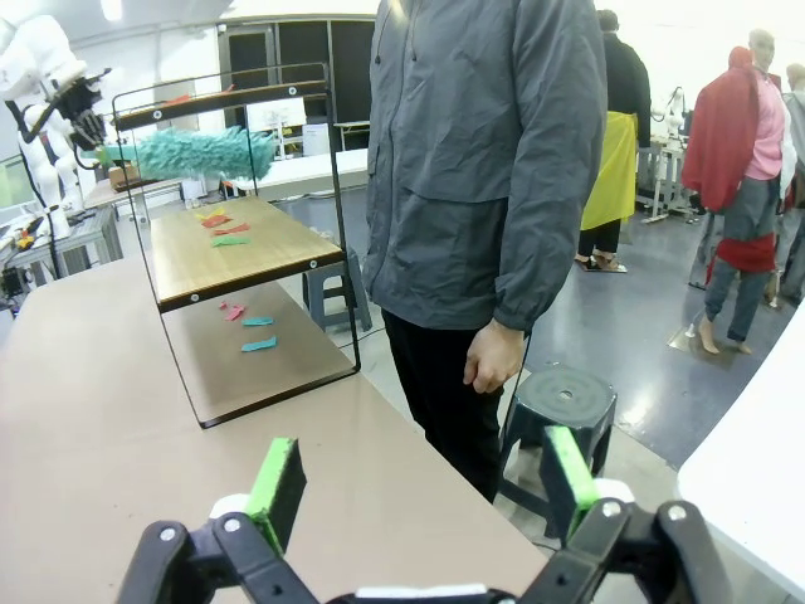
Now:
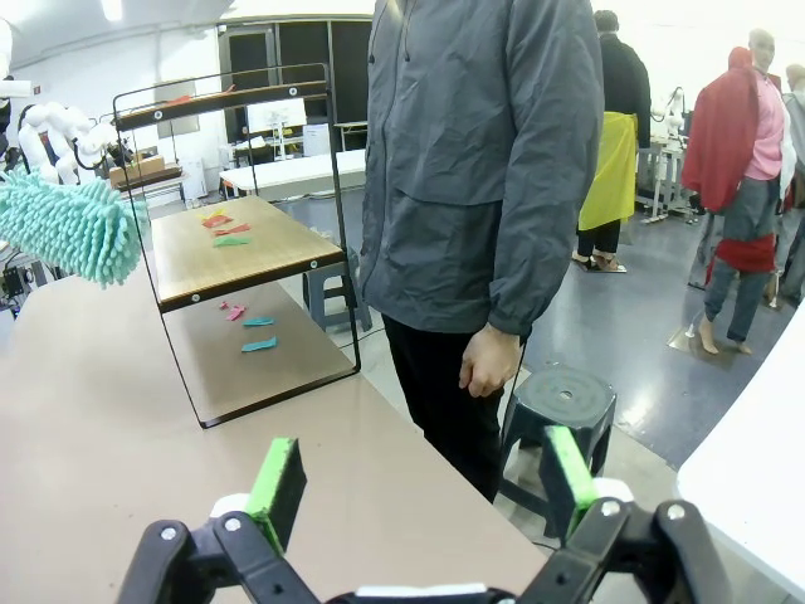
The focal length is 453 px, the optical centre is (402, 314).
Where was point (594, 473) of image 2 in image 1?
[594, 474]
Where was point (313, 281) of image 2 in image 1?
[313, 281]
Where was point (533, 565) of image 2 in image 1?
[534, 566]
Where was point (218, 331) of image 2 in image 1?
[217, 331]
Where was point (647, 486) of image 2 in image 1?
[647, 486]
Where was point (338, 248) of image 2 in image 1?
[338, 248]
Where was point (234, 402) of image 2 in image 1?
[234, 402]
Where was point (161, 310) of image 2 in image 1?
[160, 310]
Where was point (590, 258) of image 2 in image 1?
[590, 258]
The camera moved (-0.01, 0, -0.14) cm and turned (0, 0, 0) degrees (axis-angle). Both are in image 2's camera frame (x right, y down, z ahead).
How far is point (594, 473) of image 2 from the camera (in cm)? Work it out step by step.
In image 1: (594, 474)
Lens distortion: too large to triangulate
Estimated depth ≈ 132.4 cm
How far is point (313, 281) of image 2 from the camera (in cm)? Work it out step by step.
In image 1: (313, 281)
Lens distortion: small
Corrected for the turn = (313, 281) rotated by (0, 0, 0) degrees = (313, 281)
Shift in x = 313 − 313 = 0 px, too small to triangulate
Estimated depth ≈ 221.9 cm
